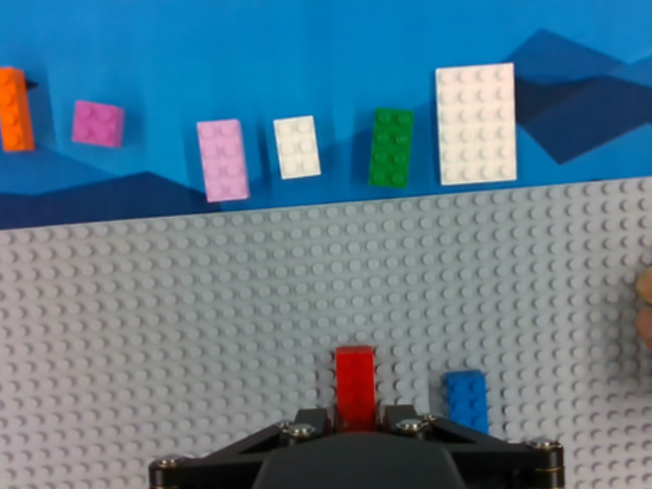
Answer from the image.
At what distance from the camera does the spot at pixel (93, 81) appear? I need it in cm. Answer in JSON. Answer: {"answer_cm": 26.7}
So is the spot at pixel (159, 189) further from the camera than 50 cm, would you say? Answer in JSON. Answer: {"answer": false}
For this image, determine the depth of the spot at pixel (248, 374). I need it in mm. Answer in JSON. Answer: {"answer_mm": 278}
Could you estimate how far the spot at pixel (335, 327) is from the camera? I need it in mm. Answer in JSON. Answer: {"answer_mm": 275}
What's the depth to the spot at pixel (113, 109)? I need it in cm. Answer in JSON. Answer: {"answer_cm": 26.0}
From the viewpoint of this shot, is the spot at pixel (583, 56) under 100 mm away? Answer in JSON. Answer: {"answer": false}
